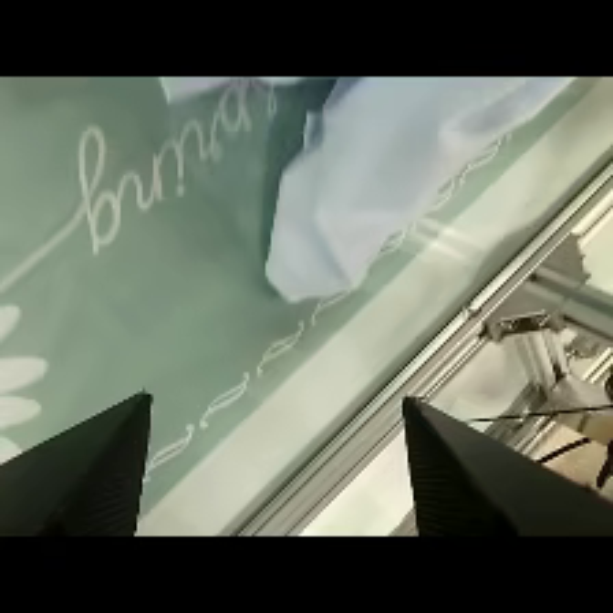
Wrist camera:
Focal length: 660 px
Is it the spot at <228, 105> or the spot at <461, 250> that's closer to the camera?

Looks like the spot at <228, 105>.

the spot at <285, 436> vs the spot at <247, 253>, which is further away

the spot at <285, 436>

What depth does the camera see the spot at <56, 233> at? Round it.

Roughly 23 centimetres from the viewpoint.

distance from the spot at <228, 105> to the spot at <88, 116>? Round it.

Approximately 5 centimetres.

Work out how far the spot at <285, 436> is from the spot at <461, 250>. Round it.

Around 14 centimetres.

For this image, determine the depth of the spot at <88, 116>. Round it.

22 centimetres or so.

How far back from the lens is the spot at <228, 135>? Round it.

Somewhere near 25 centimetres.

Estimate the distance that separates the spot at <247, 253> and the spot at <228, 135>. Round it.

It comes to 5 centimetres.

